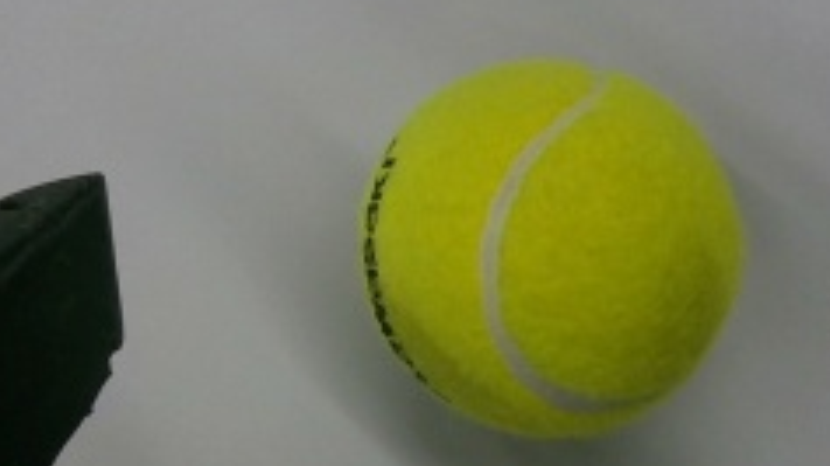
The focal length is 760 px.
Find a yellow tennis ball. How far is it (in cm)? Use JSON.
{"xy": [555, 247], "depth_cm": 10.7}
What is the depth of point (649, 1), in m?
0.19
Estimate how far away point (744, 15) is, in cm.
18.9
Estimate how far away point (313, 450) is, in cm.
16.2
